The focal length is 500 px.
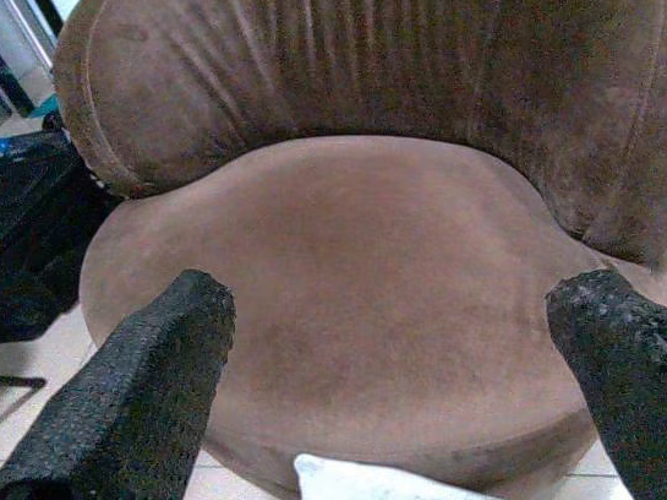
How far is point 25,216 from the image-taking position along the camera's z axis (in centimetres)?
113.0

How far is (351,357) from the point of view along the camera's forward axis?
49.1cm

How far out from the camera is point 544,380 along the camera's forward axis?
460 millimetres

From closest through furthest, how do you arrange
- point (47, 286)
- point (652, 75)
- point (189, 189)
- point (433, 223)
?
point (652, 75)
point (433, 223)
point (189, 189)
point (47, 286)

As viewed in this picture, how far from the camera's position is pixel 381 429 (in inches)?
18.10

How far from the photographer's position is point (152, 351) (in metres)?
0.071

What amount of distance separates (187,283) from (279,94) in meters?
0.761

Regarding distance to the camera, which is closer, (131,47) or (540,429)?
(540,429)

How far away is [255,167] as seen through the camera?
79.1 centimetres

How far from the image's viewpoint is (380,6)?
2.327 ft

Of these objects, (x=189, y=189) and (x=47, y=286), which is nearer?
(x=189, y=189)

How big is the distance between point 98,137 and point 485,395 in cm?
63.4

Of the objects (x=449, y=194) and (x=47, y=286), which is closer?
(x=449, y=194)

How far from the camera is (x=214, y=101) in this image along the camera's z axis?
794 millimetres

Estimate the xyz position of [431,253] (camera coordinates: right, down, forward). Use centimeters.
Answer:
(11.1, 0.4, 56.0)

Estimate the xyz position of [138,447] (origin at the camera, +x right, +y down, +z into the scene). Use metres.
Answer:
(-0.025, 0.026, 0.065)

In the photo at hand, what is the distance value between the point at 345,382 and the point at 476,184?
335mm

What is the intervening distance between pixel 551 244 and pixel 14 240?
1.080 meters

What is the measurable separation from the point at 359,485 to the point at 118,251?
18.25 inches

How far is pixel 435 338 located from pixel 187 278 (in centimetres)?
41.0

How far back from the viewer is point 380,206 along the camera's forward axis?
639mm

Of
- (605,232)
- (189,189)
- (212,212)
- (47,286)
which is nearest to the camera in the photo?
(605,232)

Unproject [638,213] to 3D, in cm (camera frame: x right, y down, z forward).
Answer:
(30.6, -3.6, 48.6)
